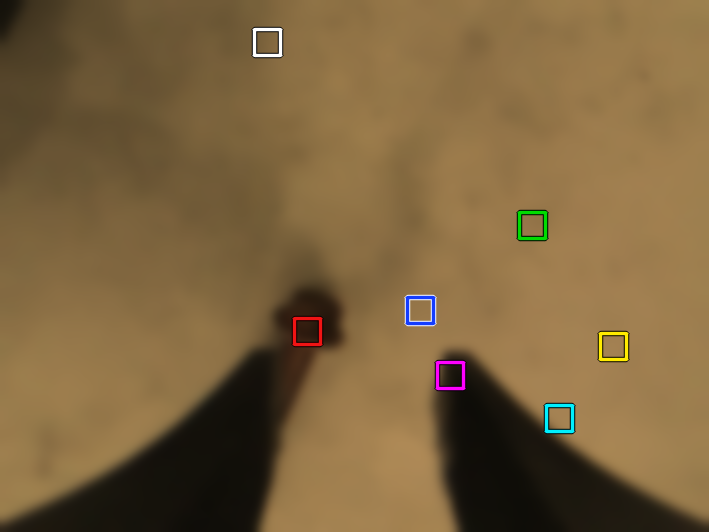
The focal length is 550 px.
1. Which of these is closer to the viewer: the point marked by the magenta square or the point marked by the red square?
the point marked by the magenta square
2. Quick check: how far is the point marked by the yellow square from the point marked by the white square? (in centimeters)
around 14.2 cm
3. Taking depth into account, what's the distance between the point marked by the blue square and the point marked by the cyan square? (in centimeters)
around 6.5 cm
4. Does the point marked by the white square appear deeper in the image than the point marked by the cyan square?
no
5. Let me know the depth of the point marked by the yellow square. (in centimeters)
around 18.0 cm
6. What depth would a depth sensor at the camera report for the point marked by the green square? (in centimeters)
around 16.2 cm
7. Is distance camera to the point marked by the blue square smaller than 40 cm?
yes
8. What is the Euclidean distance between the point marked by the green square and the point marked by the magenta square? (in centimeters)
around 7.2 cm
